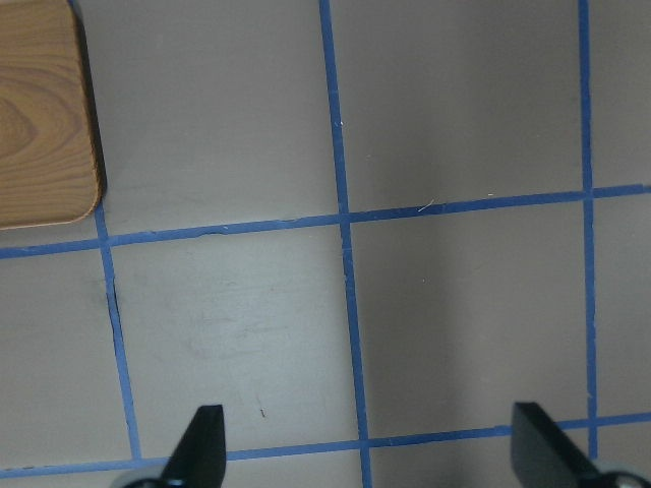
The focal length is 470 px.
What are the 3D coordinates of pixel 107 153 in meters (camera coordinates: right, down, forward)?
(-0.217, -0.088, 0.458)

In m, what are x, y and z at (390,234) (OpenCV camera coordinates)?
(0.060, -0.009, 0.467)

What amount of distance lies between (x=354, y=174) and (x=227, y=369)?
0.780ft

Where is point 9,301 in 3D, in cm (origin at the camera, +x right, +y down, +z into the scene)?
(-32.6, 5.9, 47.7)

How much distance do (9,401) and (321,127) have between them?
0.431m

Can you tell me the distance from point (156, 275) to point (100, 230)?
7.0cm

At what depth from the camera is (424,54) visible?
446 mm

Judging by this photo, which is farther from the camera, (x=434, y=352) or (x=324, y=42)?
(x=434, y=352)

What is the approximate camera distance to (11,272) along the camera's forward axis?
1.552ft

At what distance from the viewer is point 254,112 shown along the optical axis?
0.453 m

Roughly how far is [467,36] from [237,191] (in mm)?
265

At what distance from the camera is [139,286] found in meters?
0.474

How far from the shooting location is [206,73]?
449 mm

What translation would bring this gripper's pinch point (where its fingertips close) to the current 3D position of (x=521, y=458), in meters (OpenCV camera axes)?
(0.044, 0.005, -0.022)

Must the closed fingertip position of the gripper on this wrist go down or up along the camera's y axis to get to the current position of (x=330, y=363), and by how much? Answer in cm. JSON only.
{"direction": "down", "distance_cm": 6.5}

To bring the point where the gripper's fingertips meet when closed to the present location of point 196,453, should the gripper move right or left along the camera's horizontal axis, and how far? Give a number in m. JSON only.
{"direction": "left", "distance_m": 0.045}

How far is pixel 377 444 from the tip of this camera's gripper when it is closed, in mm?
370

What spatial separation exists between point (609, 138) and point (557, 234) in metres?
0.104

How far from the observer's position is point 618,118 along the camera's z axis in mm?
453

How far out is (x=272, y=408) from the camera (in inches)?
19.29

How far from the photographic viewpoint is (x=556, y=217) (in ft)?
1.524

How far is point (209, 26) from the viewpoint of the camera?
0.443 metres

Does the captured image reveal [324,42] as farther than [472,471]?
No

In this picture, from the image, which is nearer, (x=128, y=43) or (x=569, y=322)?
(x=128, y=43)

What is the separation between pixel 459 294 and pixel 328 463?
0.740ft
